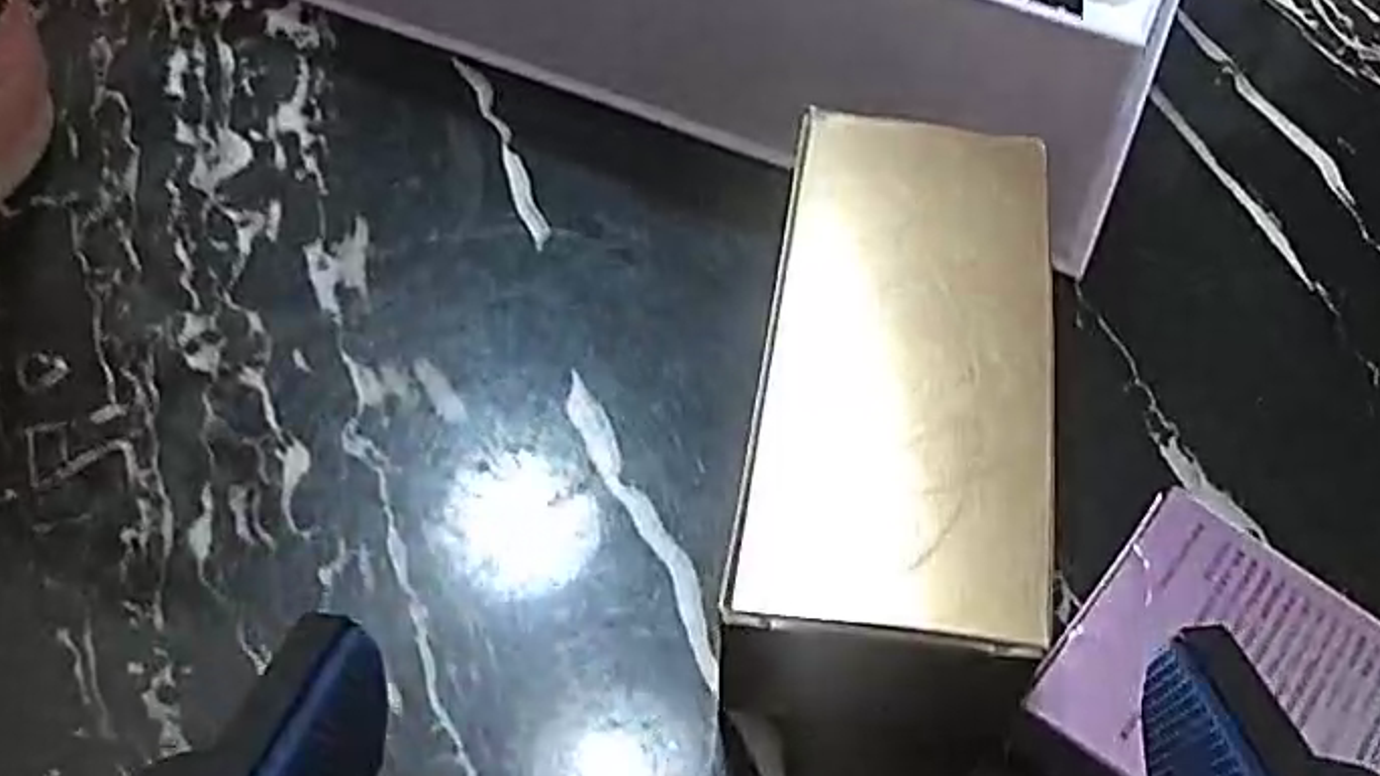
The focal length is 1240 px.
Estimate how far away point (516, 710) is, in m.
0.186
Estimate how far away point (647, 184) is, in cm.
26.0
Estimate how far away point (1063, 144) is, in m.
0.228
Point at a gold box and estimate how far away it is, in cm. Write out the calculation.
Location: (902, 415)
Endpoints: (757, 409), (1051, 451)
Span in the image = √((1051 - 757)² + (451 - 409)²) = 297 px
Actual span ≈ 4.3 cm
Depth = focal length · actual span / span in the image = 1240 · 4.3 / 297 = 18.0 cm
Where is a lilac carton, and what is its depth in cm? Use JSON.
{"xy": [1336, 698], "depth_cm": 17.5}
